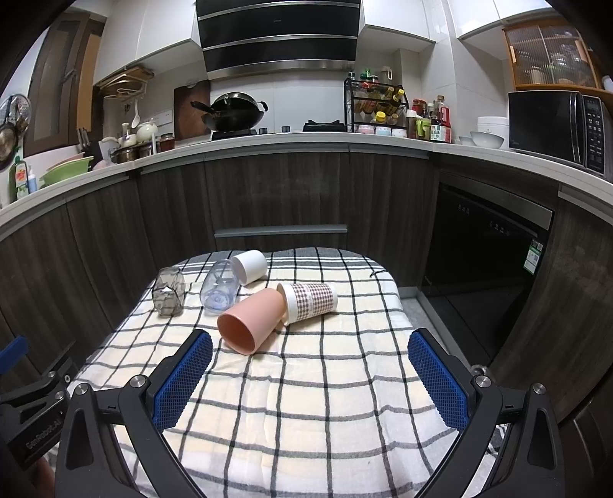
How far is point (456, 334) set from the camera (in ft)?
2.594

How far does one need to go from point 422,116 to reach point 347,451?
142.1 centimetres

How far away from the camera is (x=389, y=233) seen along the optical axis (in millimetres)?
1014

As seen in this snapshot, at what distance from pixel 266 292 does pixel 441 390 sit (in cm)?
33.5

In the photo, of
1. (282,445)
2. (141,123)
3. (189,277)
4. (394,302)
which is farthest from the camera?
(141,123)

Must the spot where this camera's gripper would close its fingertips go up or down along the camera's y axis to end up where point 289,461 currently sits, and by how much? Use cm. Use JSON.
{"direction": "down", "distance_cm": 17.7}

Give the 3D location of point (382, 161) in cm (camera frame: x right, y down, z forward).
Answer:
(29.2, -41.2, 86.8)

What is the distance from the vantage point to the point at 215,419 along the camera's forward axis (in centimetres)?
22.6

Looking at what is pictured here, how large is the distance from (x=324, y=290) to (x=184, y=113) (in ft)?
4.973

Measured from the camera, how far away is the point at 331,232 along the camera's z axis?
3.292 ft

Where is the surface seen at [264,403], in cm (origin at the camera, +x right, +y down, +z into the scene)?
(-5.9, 17.7, 25.6)

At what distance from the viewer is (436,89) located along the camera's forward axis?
0.895 meters

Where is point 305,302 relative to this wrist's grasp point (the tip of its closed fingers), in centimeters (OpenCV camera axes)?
(-1.0, 2.6, 24.4)

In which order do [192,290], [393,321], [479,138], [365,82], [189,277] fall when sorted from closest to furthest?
1. [393,321]
2. [192,290]
3. [189,277]
4. [479,138]
5. [365,82]

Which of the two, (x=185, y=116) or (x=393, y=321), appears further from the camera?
(x=185, y=116)

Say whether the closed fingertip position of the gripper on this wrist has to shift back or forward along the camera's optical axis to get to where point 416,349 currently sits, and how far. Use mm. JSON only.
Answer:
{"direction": "back", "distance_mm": 29}

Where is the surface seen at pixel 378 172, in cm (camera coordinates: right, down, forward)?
(27.7, -37.1, 89.0)

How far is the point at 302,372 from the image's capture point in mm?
305

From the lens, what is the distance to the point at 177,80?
101.2 cm

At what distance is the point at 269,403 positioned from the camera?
25.7 cm

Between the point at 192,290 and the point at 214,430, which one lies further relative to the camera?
the point at 192,290

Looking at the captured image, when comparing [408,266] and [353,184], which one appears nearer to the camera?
[353,184]

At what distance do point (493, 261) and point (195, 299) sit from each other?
839 millimetres

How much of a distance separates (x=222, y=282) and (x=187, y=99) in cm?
143.4

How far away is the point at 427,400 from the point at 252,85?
1633 millimetres

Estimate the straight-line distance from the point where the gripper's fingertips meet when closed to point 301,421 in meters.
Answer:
0.184

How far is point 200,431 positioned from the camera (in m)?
0.206
